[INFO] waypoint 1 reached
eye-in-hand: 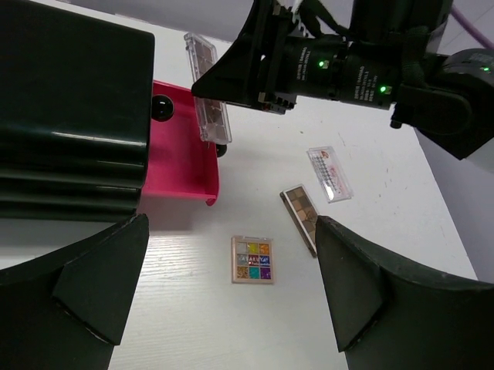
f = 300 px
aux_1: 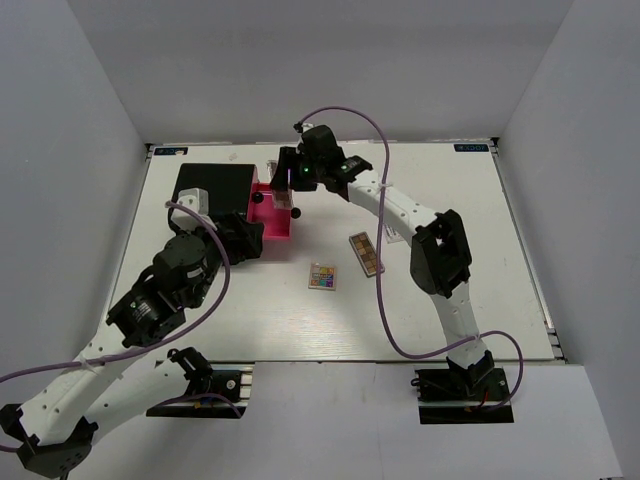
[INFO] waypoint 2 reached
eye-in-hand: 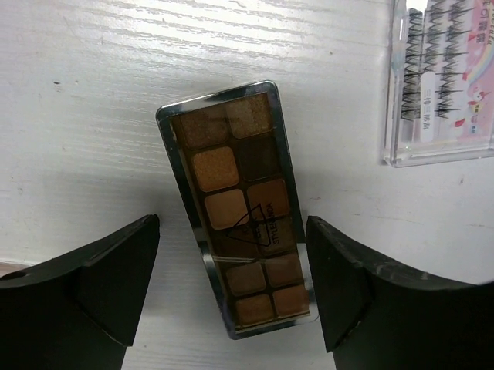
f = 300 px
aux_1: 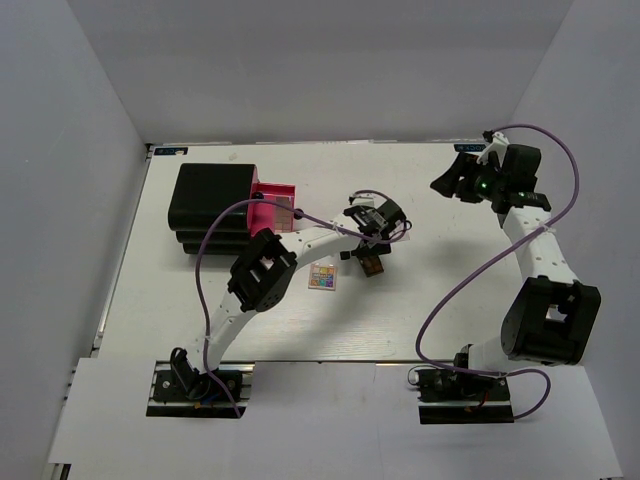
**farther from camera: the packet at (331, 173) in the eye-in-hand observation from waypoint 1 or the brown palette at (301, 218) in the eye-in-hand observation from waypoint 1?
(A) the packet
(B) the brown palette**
(A)

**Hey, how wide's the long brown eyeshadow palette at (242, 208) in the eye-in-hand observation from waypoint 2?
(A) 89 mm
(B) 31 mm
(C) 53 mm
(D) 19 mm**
(C)

